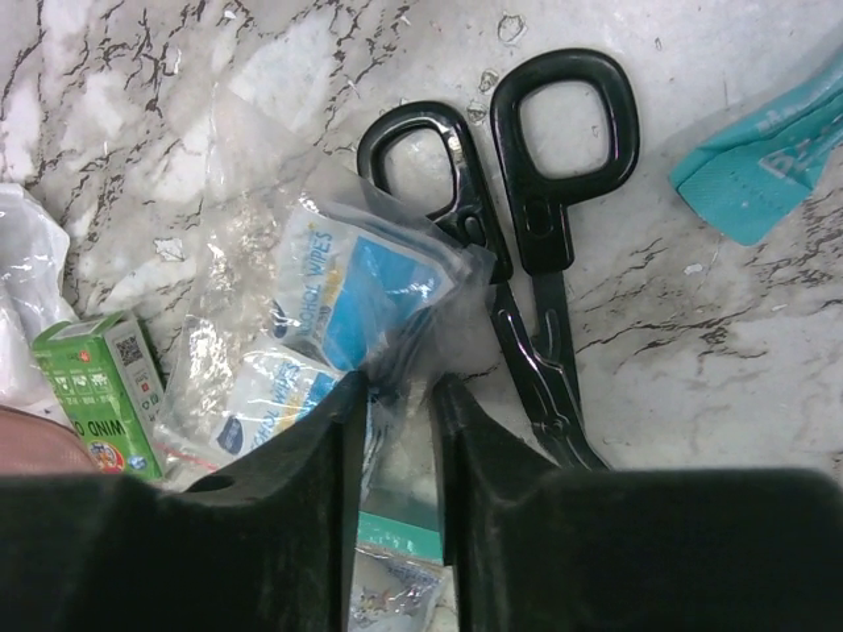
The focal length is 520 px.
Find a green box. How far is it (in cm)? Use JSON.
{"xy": [98, 365], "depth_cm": 16.7}
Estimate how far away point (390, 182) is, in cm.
13.4
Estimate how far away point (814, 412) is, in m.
0.124
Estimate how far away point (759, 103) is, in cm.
10.4
